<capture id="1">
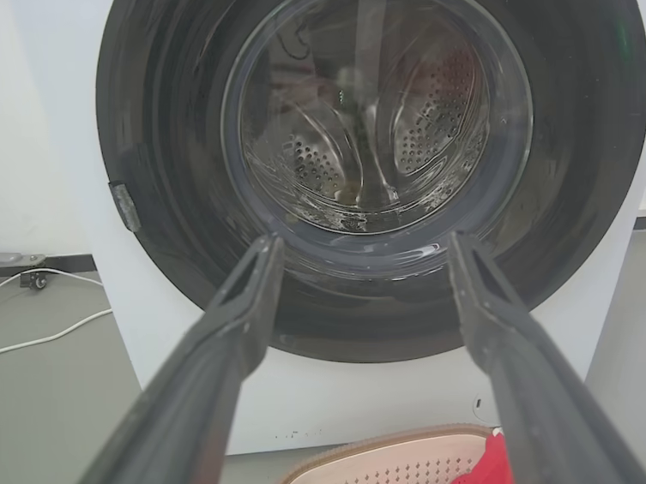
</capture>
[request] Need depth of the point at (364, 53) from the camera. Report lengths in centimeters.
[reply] ~39.5 centimeters.
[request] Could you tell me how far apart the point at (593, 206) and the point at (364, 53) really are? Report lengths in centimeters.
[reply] ~27.3 centimeters.
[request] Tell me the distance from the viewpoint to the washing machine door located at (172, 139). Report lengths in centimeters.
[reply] ~38.9 centimeters.
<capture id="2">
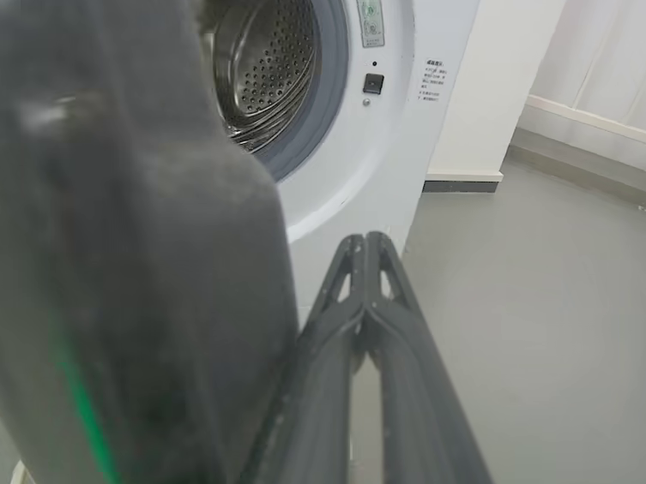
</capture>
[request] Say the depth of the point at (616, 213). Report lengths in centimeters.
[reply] ~136.6 centimeters.
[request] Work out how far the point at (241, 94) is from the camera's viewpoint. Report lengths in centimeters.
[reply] ~77.6 centimeters.
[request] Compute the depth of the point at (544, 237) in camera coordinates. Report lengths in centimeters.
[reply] ~116.8 centimeters.
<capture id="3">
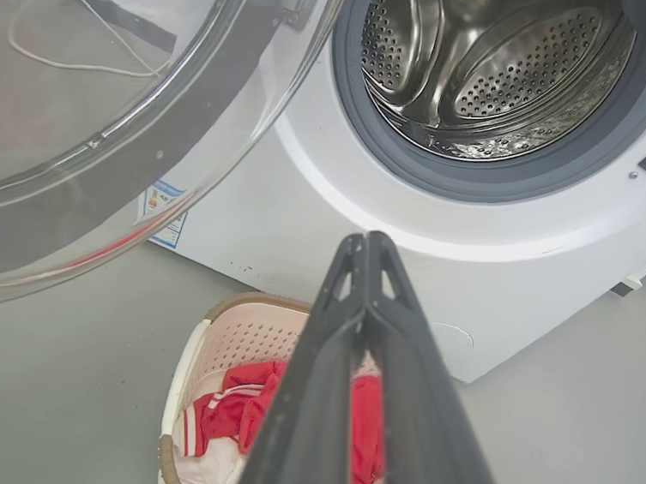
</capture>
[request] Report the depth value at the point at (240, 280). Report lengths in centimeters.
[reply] ~66.3 centimeters.
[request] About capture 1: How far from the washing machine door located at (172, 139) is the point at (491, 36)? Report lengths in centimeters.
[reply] ~30.2 centimeters.
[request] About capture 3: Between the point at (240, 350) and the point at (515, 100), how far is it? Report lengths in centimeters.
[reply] ~64.1 centimeters.
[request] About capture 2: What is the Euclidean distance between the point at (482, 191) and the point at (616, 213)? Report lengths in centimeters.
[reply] ~50.7 centimeters.
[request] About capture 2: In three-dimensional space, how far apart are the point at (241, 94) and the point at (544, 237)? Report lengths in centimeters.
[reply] ~92.3 centimeters.
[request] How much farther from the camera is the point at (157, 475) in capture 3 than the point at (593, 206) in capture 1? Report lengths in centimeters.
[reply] 9.9 centimeters.
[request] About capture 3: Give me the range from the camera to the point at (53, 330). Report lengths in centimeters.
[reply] ~54.6 centimeters.
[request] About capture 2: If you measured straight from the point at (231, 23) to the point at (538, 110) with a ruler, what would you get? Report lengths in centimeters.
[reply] ~156.9 centimeters.
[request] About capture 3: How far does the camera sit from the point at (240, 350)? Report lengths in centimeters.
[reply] ~56.4 centimeters.
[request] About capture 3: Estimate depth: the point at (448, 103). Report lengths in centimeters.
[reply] ~80.2 centimeters.
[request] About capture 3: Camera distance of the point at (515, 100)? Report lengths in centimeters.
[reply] ~74.1 centimeters.
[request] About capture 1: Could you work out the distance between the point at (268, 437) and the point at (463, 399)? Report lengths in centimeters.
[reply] ~28.3 centimeters.
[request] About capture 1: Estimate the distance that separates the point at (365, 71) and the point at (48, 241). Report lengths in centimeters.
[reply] ~105.1 centimeters.
